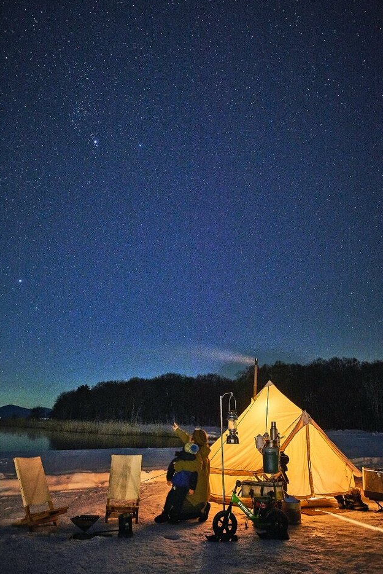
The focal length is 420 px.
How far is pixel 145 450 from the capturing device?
18378 millimetres

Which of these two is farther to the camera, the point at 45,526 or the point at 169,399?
the point at 169,399

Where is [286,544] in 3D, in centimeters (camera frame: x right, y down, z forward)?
(126, 344, 563)

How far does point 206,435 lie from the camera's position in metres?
7.64

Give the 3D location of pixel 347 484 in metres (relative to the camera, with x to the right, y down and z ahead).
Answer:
(3.39, 4.30, 9.19)

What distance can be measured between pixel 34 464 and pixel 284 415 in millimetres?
5466

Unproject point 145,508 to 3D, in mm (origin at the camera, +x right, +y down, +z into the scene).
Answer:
(-871, 4173, 7945)

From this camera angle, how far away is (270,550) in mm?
5365

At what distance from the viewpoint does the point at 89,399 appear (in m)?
73.4

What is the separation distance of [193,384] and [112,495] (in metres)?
59.6

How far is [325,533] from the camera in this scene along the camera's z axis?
6.23 m

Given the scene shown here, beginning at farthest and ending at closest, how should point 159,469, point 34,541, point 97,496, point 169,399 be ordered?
point 169,399 > point 159,469 > point 97,496 > point 34,541

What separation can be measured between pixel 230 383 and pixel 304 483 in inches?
2284

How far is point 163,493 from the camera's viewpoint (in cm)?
958

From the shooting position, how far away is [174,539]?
19.1ft

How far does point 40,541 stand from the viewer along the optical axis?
5.61 metres

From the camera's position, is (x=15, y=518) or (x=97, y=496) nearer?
(x=15, y=518)

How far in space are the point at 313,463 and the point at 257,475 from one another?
1.72m

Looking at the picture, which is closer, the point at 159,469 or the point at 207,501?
the point at 207,501

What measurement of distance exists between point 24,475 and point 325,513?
5.29 m

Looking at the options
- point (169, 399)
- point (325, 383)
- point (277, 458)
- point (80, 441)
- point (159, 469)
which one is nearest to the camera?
point (277, 458)

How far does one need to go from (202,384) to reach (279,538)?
59.6m

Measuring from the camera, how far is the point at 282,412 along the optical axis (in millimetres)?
9743
